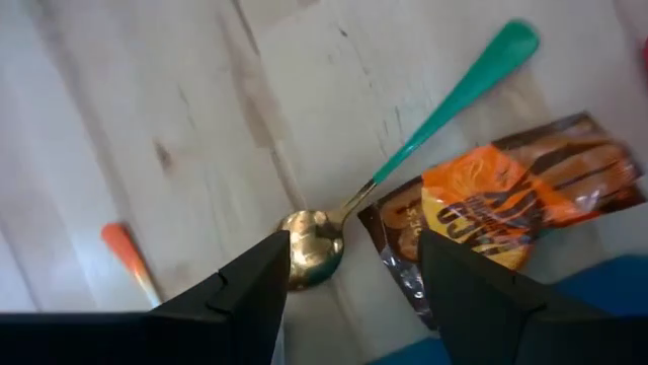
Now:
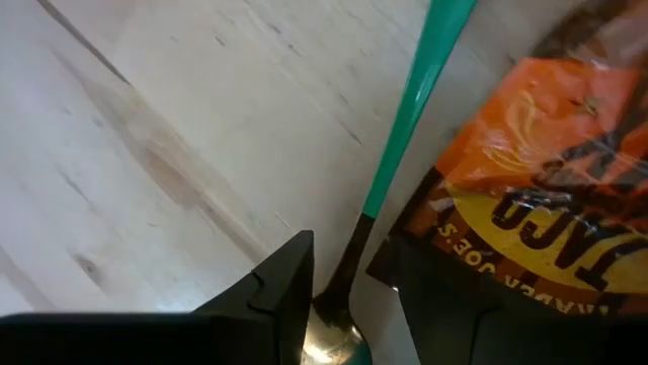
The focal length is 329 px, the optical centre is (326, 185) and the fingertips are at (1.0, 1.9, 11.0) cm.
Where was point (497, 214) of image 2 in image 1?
[440, 213]
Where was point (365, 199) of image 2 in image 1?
[373, 173]
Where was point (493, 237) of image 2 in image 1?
[434, 223]
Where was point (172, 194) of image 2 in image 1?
[253, 133]
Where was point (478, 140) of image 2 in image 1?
[447, 173]
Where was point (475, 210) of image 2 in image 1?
[430, 206]
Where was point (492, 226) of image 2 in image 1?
[435, 218]
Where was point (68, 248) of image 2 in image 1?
[154, 138]
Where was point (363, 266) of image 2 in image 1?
[357, 210]
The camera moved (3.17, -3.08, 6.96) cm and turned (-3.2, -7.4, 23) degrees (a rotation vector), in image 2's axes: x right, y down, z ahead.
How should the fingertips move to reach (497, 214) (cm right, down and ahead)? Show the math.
In image 1: (440, 213)
Lens distortion: small
Without the rotation = (440, 213) rotated by (3.2, 7.4, -23) degrees = (487, 138)
Disparity in y = 138 - 214 = -76 px
Pixels from centre = 138 - 185 = -47 px
Depth = (focal length * move down - pixels from centre * move ahead) / disparity = (329 * (-3.08) - (-47) * 6.96) / (-76) = (-1013.32 - (-327.12)) / (-76) = -686.2 / (-76) = 9.0 cm
Right of the camera = (x - centre x) * depth / focal length = (497 - 326) * 9.0 / 329 = 4.7 cm
Down from the camera = (y - centre y) * depth / focal length = (214 - 185) * 9.0 / 329 = 0.8 cm
From the fingertips = (right, down, depth) - fingertips = (4.7, 0.8, 9.0) - (1.0, 1.9, 11.0) = (3.7, -1.1, -2.0) cm
Between the fingers? maybe
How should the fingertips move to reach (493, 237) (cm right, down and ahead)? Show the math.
In image 1: (434, 223)
Lens distortion: small
Without the rotation = (434, 223) rotated by (3.2, 7.4, -23) degrees = (485, 150)
Disparity in y = 150 - 237 = -87 px
Pixels from centre = 150 - 185 = -35 px
Depth = (focal length * move down - pixels from centre * move ahead) / disparity = (329 * (-3.08) - (-35) * 6.96) / (-87) = (-1013.32 - (-243.6)) / (-87) = -769.72 / (-87) = 8.8 cm
Right of the camera = (x - centre x) * depth / focal length = (493 - 326) * 8.8 / 329 = 4.5 cm
Down from the camera = (y - centre y) * depth / focal length = (237 - 185) * 8.8 / 329 = 1.4 cm
From the fingertips = (right, down, depth) - fingertips = (4.5, 1.4, 8.8) - (1.0, 1.9, 11.0) = (3.5, -0.5, -2.2) cm
Between the fingers? maybe
